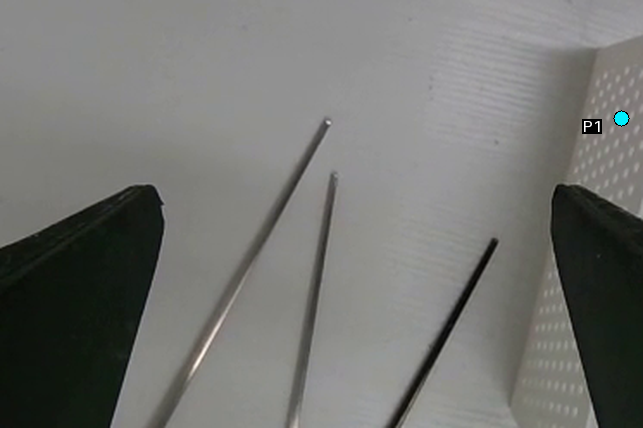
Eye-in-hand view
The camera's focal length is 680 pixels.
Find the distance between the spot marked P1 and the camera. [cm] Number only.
29.7
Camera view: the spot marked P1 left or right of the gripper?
right
